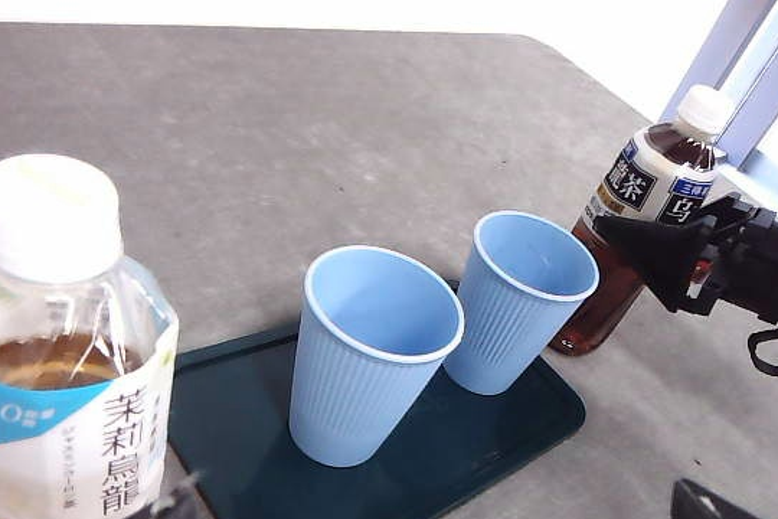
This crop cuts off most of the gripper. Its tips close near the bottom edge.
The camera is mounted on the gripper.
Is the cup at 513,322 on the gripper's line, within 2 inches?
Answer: no
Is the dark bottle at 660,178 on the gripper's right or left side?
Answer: right
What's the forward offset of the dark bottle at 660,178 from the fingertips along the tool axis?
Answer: 0.322 meters
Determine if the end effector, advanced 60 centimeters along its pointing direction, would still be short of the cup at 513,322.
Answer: no
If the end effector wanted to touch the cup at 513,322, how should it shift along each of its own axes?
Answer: right by 0.046 meters; down by 0.056 meters; forward by 0.277 meters
